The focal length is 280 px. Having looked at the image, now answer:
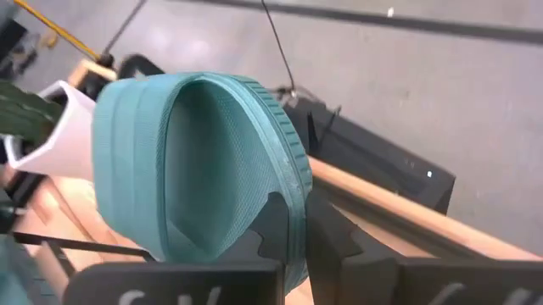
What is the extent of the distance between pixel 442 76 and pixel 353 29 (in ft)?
1.89

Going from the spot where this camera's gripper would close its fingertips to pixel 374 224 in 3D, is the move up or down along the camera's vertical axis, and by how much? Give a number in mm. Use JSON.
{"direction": "down", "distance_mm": 58}

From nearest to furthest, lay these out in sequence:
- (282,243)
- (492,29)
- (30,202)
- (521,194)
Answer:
(282,243)
(30,202)
(521,194)
(492,29)

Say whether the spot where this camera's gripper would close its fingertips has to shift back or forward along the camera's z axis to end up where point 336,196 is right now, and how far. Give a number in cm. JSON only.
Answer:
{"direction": "forward", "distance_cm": 21.2}

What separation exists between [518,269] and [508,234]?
1.22 metres

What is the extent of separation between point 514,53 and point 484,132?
393 mm

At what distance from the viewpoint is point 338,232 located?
7.2cm

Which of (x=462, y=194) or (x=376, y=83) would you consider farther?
(x=376, y=83)

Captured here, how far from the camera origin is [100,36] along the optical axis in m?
2.66

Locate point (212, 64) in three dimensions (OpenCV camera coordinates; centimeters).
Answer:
(-39.8, -63.1, 193.8)

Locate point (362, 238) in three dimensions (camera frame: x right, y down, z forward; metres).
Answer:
(0.023, 0.021, 0.068)

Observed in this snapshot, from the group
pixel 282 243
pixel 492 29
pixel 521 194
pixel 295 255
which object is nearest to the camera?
pixel 282 243

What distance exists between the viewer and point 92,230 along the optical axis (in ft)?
1.59

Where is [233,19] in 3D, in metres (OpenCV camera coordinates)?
(-0.264, -1.017, 2.059)

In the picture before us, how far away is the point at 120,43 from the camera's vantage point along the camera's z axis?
2599 millimetres

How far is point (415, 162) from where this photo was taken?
1.859 ft

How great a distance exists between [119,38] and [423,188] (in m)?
3.01

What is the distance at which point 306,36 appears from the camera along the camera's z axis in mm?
1691

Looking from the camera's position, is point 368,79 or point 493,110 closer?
point 493,110

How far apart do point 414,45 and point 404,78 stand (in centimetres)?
20.2

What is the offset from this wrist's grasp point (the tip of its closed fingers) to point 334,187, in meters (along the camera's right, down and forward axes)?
(0.067, 0.021, 0.216)

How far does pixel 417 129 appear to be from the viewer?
47.00 inches

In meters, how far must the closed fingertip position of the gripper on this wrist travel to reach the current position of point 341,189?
0.23

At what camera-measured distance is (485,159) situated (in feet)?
3.42

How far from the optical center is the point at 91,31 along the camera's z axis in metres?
2.78
